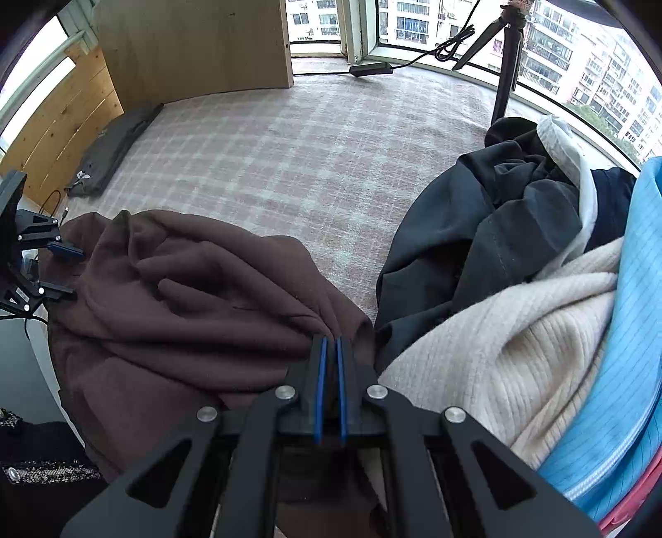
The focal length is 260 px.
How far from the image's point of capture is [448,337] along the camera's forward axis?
0.103m

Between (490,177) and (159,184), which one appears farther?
(159,184)

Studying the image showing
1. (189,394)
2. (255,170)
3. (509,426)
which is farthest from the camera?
(255,170)

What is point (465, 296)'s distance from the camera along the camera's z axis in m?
0.127

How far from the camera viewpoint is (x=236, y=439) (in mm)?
61

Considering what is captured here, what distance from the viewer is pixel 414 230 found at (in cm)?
18.4

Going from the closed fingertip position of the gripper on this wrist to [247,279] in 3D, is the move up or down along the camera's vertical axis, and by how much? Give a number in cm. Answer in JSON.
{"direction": "up", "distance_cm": 3.5}

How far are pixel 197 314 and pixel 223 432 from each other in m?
0.112

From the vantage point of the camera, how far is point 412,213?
0.673 ft

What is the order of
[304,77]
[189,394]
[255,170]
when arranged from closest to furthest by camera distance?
[189,394] < [255,170] < [304,77]

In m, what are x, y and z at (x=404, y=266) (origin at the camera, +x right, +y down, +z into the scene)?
(0.053, -0.007, 0.175)

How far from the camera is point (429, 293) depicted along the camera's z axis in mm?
159

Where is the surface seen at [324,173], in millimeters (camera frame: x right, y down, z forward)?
(-5, -108, 253)

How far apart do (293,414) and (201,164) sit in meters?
0.333

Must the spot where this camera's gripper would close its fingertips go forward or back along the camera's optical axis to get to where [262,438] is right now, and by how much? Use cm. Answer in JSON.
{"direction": "back", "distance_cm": 7.4}

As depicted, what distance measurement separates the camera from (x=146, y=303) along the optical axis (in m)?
0.164

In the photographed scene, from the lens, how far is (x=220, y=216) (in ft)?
0.829

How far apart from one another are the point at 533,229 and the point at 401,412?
111 mm

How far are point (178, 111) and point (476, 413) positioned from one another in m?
0.602

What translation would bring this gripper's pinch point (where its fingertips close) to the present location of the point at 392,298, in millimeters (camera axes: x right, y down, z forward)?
(41, -22, 40)

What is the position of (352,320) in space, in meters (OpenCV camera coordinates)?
(0.014, 0.026, 0.148)

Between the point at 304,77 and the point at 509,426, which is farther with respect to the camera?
the point at 304,77

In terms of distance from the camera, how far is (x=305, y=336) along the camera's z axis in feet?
0.452

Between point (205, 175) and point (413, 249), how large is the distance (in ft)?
0.869

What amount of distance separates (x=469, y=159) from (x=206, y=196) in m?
0.282

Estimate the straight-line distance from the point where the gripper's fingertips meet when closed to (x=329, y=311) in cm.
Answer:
2.2
